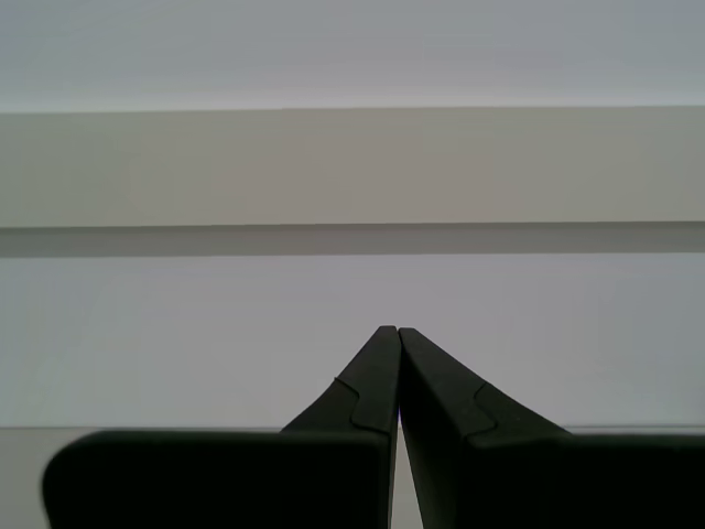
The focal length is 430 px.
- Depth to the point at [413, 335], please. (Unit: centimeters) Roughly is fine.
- 10cm
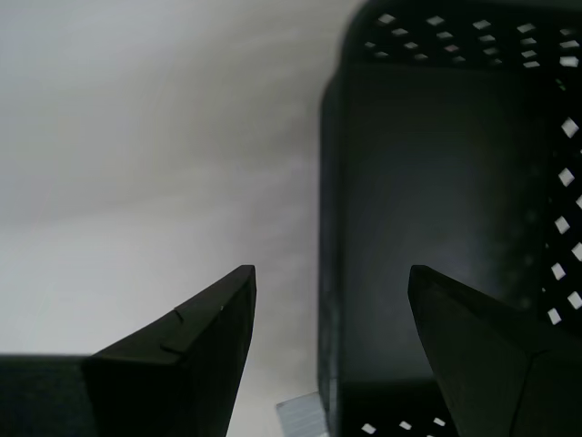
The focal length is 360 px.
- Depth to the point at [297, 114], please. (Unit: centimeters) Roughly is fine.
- 17cm
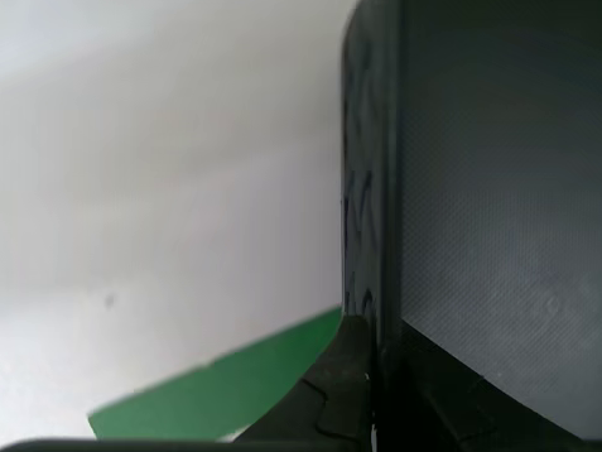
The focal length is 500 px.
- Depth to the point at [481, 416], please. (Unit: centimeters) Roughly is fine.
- 6cm
